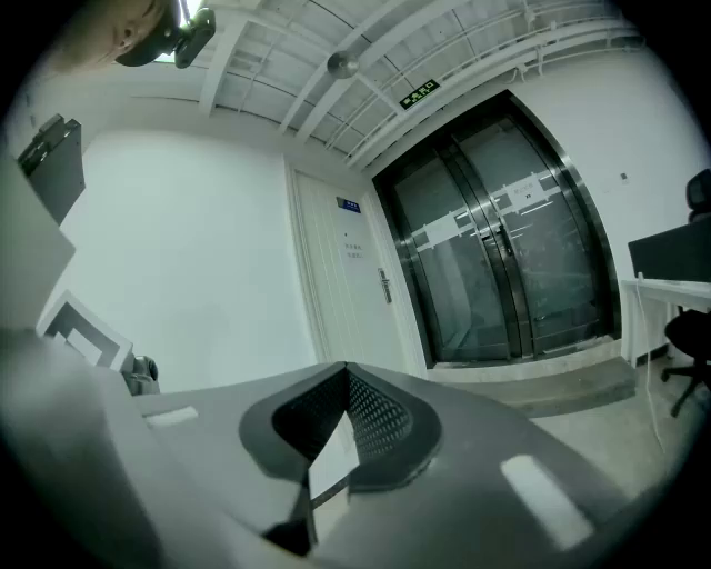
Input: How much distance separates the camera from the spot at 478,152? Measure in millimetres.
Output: 1173 millimetres
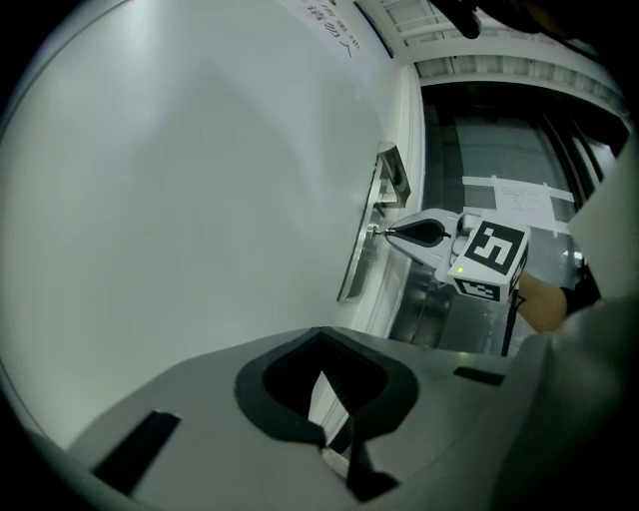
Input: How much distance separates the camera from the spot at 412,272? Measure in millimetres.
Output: 530 millimetres
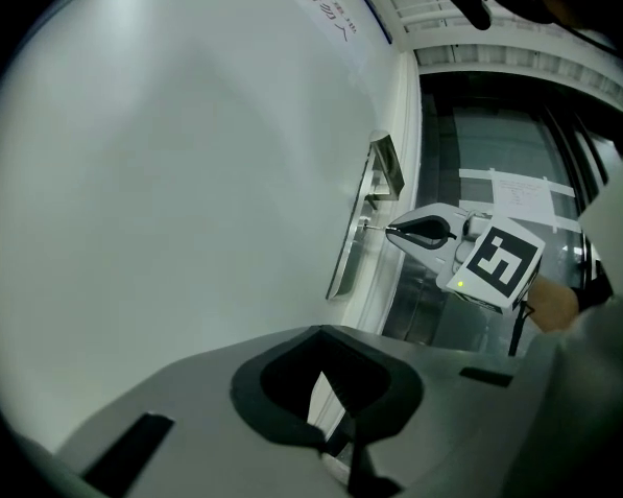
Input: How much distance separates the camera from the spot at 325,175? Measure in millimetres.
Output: 189 millimetres
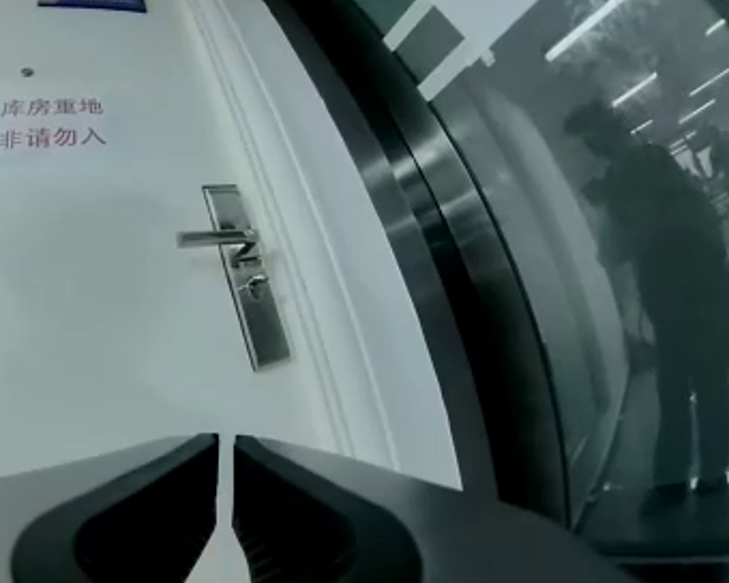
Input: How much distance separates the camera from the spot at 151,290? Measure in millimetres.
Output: 395 millimetres
